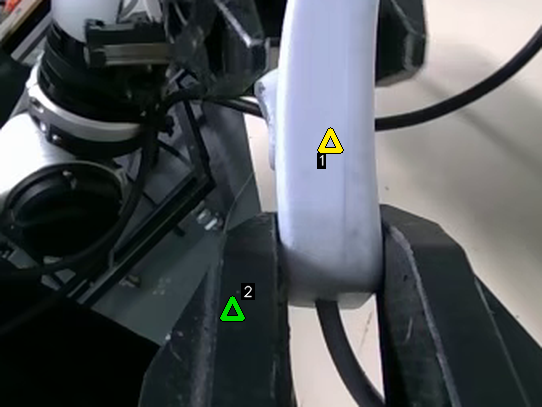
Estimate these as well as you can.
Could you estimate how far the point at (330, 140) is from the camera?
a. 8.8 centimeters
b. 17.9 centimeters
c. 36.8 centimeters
a
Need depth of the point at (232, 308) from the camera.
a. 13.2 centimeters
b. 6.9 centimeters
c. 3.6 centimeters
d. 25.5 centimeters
b
